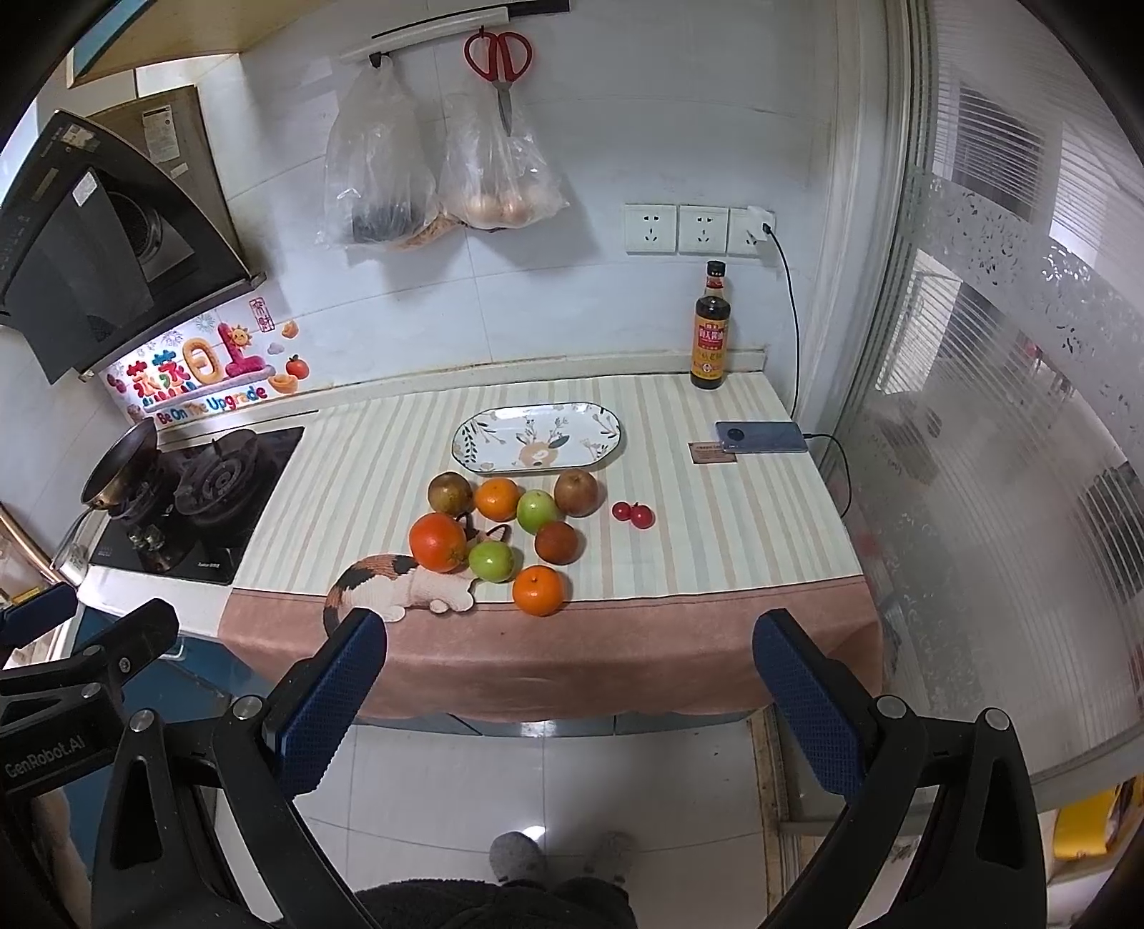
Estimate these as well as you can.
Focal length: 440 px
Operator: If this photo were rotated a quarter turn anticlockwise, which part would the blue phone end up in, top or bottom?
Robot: top
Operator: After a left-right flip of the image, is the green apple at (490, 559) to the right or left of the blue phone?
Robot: right
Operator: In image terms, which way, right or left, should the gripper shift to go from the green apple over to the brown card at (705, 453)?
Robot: right
